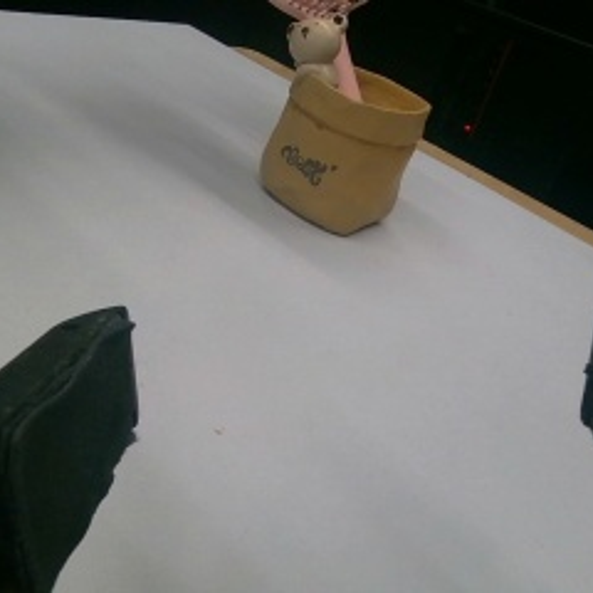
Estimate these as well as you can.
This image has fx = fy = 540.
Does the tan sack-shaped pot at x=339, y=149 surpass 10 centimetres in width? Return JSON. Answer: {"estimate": false}
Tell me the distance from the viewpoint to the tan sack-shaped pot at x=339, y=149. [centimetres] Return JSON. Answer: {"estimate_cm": 28.5}
